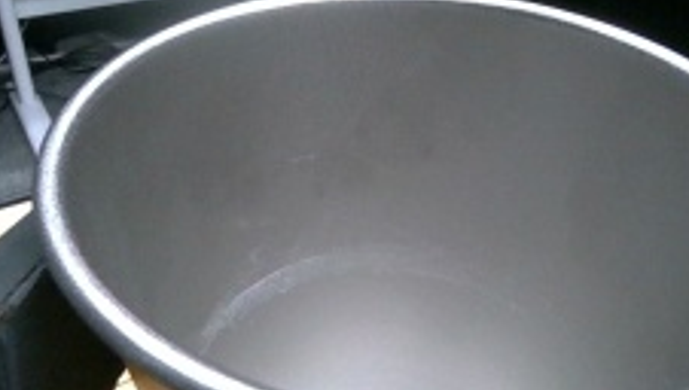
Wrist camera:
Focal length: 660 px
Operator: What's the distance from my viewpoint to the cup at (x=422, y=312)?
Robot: It's 11 cm away.
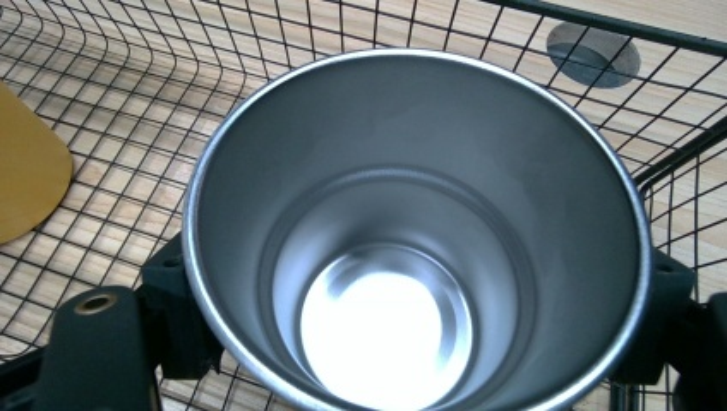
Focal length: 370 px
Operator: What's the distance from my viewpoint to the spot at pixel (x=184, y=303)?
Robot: It's 7 cm away.
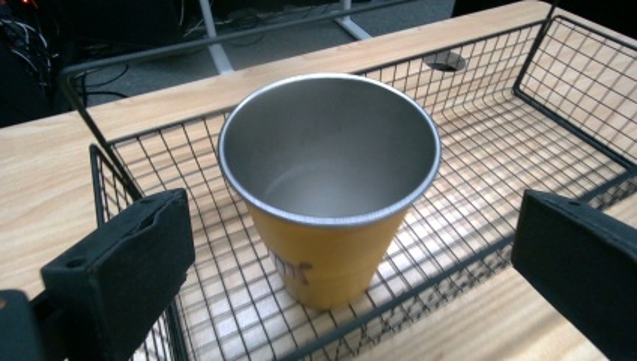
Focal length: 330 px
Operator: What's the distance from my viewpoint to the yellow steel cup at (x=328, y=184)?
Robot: It's 18 cm away.
